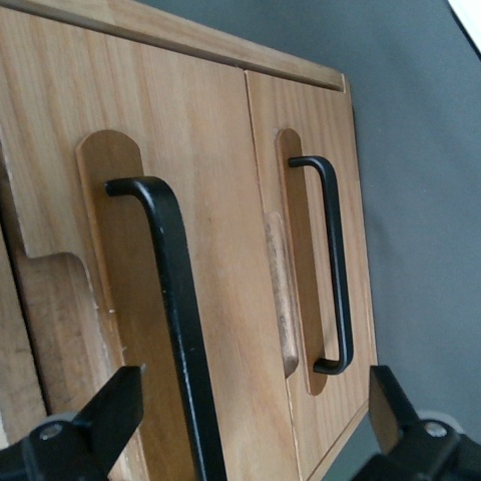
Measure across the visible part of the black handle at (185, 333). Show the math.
True size ≈ 12.3 cm
Edges: (136, 178), (222, 449)
Size in pixels = sqrt((222 - 136)^2 + (449 - 178)^2) = 284 px
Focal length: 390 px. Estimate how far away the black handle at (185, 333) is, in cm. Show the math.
Distance = focal length * true size / size in pixels = 390 * 12.3 / 284 = 16.9 cm
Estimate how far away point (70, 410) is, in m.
0.155
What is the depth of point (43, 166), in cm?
14.5
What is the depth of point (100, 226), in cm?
16.1
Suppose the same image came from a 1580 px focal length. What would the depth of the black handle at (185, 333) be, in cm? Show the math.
Distance = focal length * true size / size in pixels = 1580 * 12.3 / 284 = 68.4 cm
